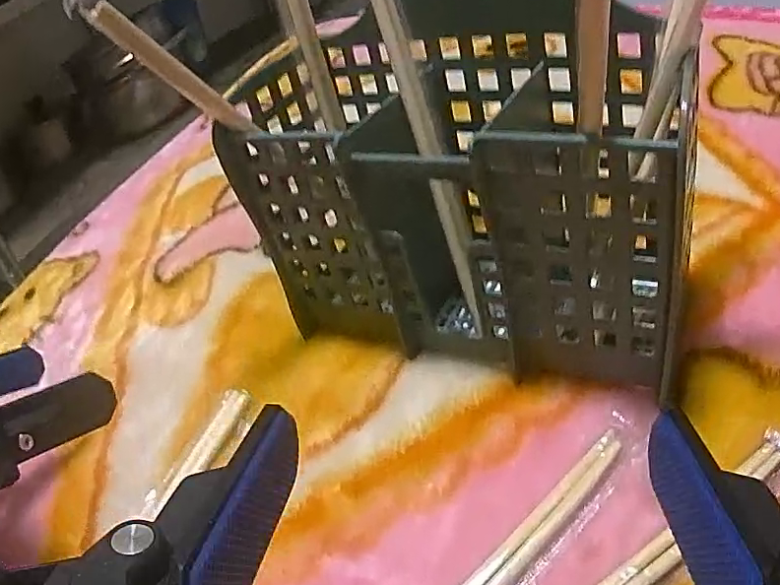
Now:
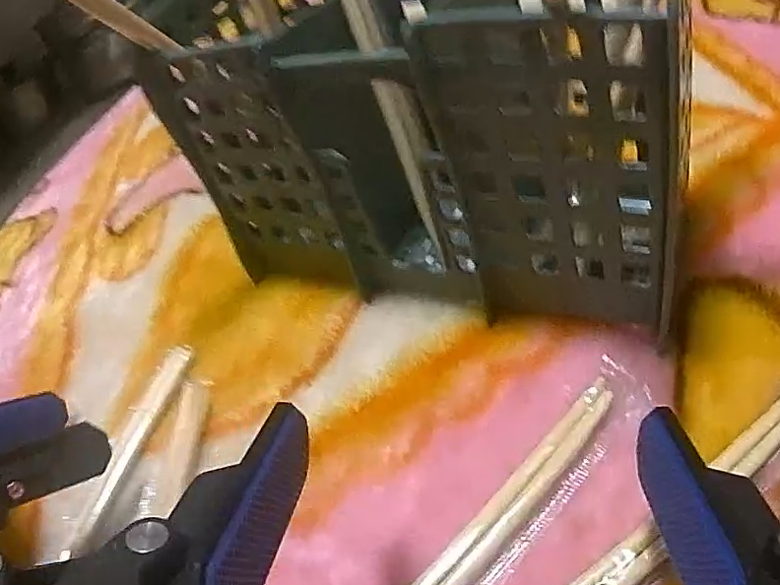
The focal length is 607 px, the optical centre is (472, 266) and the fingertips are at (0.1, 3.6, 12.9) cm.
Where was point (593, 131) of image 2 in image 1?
[613, 230]
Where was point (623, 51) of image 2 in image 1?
[641, 170]
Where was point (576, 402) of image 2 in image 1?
[590, 450]
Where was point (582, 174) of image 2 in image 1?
[602, 264]
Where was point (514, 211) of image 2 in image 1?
[545, 291]
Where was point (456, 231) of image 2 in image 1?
[494, 305]
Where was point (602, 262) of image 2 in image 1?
[615, 334]
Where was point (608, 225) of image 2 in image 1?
[621, 304]
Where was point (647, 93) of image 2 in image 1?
[658, 201]
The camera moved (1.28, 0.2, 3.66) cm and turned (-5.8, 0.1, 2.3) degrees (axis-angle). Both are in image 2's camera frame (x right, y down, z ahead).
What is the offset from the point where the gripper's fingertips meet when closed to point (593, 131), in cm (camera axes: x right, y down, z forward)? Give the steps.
Match in image 1: (613, 230)
Lens distortion: too large to triangulate
Depth by eye ≈ 14.1 cm
Right of the camera = (x - centre x) · depth / focal length = (593 - 472) · 14.1 / 607 = 2.8 cm
Down from the camera = (y - centre y) · depth / focal length = (131 - 266) · 14.1 / 607 = -3.1 cm
From the fingertips = (right, down, depth) - fingertips = (2.8, -3.1, 14.1) - (0.1, 3.6, 12.9) = (2.7, -6.7, 1.2) cm
Would the fingertips close on that exact spot? no
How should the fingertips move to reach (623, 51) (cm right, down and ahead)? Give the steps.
Match in image 1: (641, 170)
Lens distortion: too large to triangulate
Depth by eye ≈ 12.4 cm
Right of the camera ≈ 3.3 cm
Down from the camera ≈ -4.7 cm
From the fingertips = (right, down, depth) - fingertips = (3.3, -4.7, 12.4) - (0.1, 3.6, 12.9) = (3.2, -8.3, -0.5) cm
Would the fingertips close on that exact spot? no
